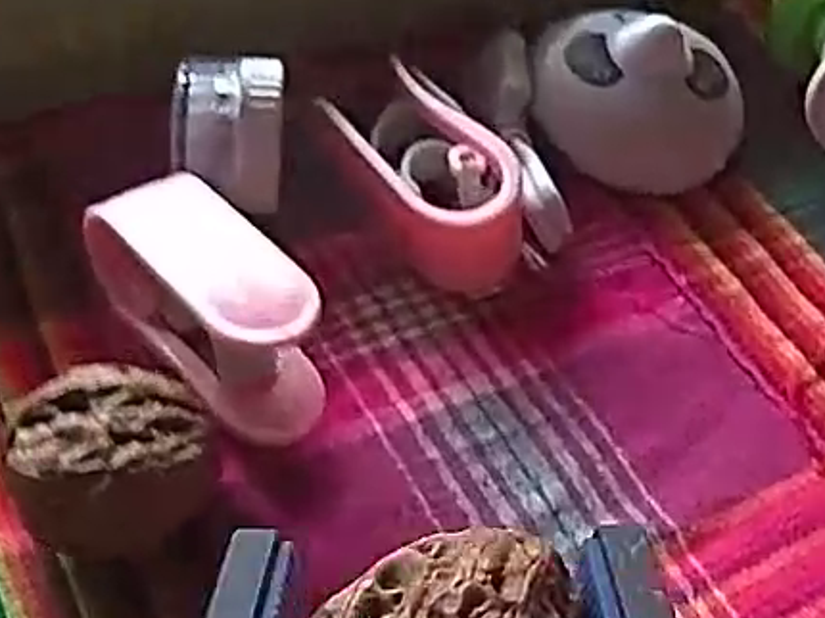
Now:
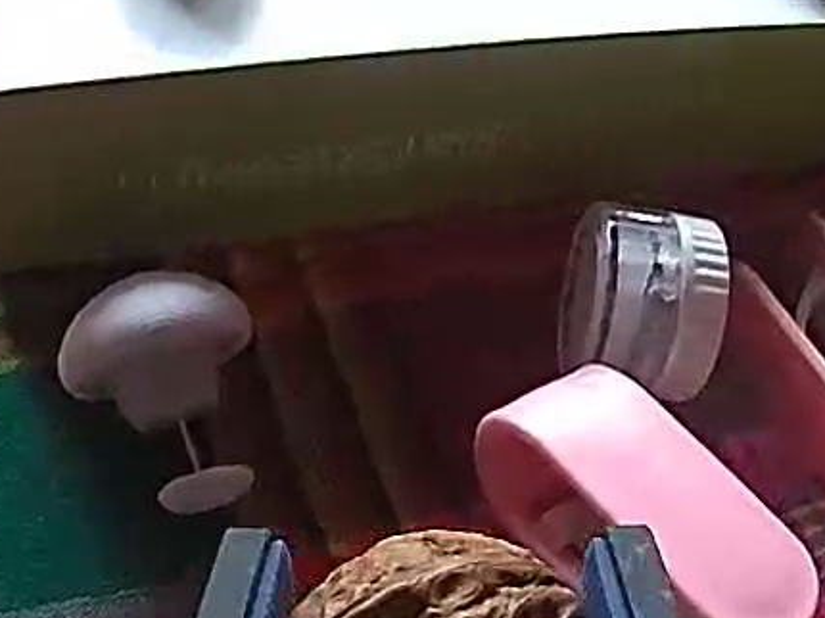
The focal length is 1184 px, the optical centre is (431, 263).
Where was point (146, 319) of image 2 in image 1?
out of view
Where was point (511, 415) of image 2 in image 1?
[100, 212]
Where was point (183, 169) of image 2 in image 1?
out of view
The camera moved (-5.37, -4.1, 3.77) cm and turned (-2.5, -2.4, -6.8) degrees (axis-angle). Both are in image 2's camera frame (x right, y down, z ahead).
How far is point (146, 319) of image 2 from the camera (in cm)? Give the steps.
Match in image 1: out of view, so can't triangulate
Depth: about 14.1 cm
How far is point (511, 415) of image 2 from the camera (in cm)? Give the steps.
Match in image 1: (100, 212)
Lens distortion: too large to triangulate
Depth: about 14.5 cm
